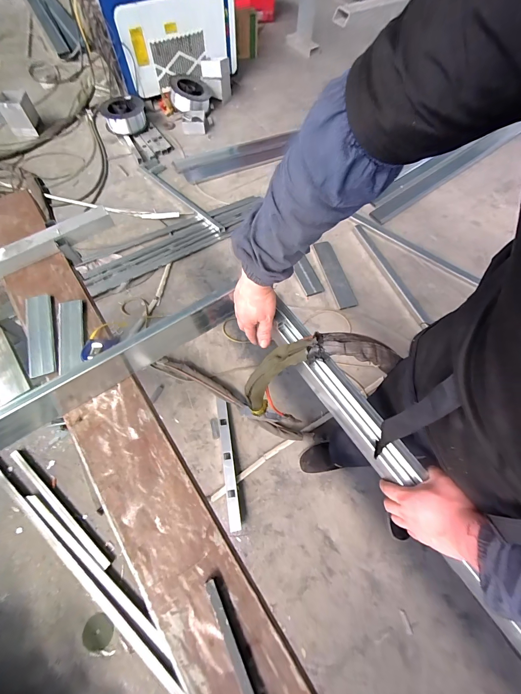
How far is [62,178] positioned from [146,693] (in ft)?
8.152

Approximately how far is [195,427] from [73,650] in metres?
0.738

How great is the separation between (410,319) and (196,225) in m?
1.242

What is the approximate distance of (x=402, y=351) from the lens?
54.18 inches

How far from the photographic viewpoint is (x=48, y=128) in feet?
6.600

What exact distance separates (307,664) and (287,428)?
0.718 m

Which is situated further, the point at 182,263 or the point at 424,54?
the point at 182,263

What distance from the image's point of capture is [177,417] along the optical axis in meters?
1.238

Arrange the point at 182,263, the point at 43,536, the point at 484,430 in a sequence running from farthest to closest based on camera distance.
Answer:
the point at 182,263 > the point at 43,536 > the point at 484,430

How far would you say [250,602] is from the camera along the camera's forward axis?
0.462 metres

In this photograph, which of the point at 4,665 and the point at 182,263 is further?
the point at 182,263

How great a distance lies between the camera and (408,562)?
3.413 ft

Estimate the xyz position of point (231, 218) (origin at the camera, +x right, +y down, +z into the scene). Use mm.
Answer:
(-170, -746, 1679)

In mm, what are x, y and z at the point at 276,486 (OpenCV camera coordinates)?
(61, 548, 1138)

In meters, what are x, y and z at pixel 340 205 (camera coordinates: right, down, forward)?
(0.098, -0.172, 0.353)

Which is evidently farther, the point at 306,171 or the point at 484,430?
the point at 306,171

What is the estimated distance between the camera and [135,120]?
1875 millimetres

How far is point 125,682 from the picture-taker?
938mm

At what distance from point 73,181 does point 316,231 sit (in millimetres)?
2050

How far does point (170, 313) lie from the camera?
4.748 feet

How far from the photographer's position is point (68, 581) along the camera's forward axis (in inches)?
39.23

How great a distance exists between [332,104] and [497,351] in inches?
10.94

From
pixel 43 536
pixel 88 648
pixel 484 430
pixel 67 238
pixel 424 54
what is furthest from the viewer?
pixel 43 536
